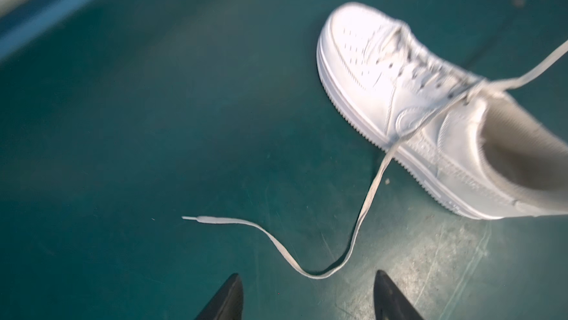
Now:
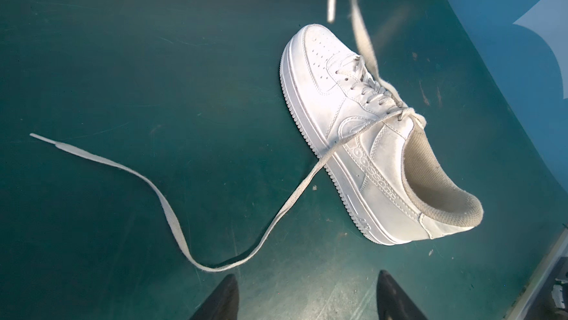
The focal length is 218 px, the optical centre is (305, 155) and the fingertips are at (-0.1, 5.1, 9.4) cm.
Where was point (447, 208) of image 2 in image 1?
[556, 184]
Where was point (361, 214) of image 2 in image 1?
[444, 197]
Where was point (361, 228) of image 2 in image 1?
[448, 207]
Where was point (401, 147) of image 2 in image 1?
[475, 133]
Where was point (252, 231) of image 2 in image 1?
[341, 238]
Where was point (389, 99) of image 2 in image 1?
[447, 77]
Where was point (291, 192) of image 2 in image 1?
[365, 194]
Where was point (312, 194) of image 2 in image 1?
[387, 188]
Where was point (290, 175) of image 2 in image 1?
[360, 177]
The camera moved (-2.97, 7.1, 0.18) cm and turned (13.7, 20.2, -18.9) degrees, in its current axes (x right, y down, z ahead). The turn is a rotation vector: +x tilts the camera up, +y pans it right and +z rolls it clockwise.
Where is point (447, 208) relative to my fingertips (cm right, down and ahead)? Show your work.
Same point in image 1: (556, 184)
Lens distortion: small
With the camera's turn undone = (556, 184) rotated by (-13.7, -20.2, 18.9) degrees = (414, 281)
Parallax in y = 281 − 208 = 73 px
Pixels from centre = 281 − 155 = 126 px
Depth = (focal length × move down − pixels from centre × move ahead) / parallax = (218 × 7.1 − 126 × 0.18) / 73 = (1547.8 − 22.68) / 73 = 1525.12 / 73 = 20.9 cm
Right of the camera ≈ 13.6 cm
Down from the camera ≈ 4.7 cm
Offset = (right, down, depth) − fingertips = (13.6, 4.7, 20.9) − (-0.1, 5.1, 9.4) = (13.7, -0.4, 11.5) cm
Between the fingers? no
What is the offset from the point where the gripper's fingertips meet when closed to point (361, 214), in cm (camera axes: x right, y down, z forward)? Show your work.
Same point in image 1: (444, 197)
Lens distortion: small
With the camera's turn undone = (444, 197) rotated by (-13.7, -20.2, 18.9) degrees = (334, 275)
Parallax in y = 275 − 214 = 61 px
Pixels from centre = 275 − 155 = 120 px
Depth = (focal length × move down − pixels from centre × move ahead) / parallax = (218 × 7.1 − 120 × 0.18) / 61 = (1547.8 − 21.6) / 61 = 1526.2 / 61 = 25.0 cm
Right of the camera ≈ 6.4 cm
Down from the camera ≈ 6.4 cm
Offset = (right, down, depth) − fingertips = (6.4, 6.4, 25.0) − (-0.1, 5.1, 9.4) = (6.5, 1.3, 15.6) cm
Between the fingers? no
